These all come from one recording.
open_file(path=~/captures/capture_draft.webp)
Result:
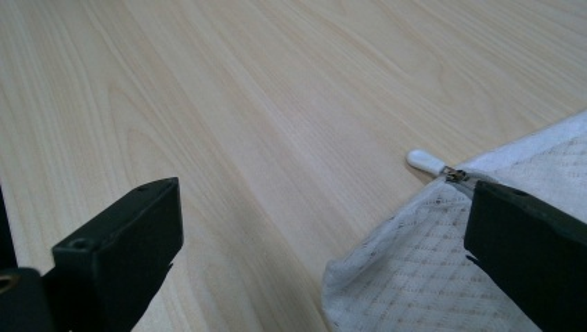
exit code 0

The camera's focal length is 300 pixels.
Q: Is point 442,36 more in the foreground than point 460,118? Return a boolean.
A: false
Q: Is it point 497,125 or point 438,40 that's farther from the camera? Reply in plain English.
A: Of point 497,125 and point 438,40, the camera is farther from point 438,40.
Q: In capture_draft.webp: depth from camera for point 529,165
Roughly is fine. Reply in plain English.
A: The distance from the camera to point 529,165 is 15cm.
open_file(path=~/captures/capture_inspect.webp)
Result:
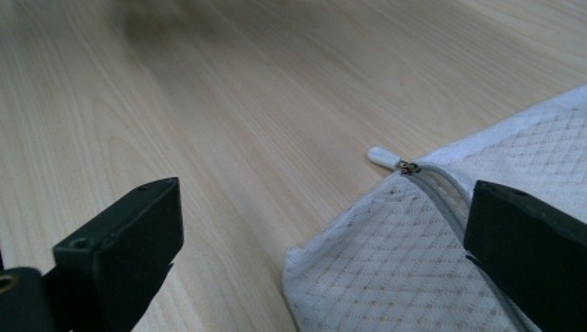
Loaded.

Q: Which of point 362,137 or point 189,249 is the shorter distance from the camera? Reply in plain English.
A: Of point 362,137 and point 189,249, nearest the camera position is point 189,249.
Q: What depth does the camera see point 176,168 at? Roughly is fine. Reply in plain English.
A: Point 176,168 has a depth from the camera of 17cm.
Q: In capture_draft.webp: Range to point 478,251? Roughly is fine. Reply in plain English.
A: From where the picture was taken, point 478,251 is about 9cm away.
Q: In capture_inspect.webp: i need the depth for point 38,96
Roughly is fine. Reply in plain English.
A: From the lens, point 38,96 is about 21cm away.
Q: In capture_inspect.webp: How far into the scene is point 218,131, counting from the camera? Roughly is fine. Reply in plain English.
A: Looking through the camera, point 218,131 is about 18cm away.
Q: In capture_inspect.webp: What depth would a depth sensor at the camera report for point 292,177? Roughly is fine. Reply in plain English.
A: Seen from the camera, point 292,177 lies at a depth of 17cm.
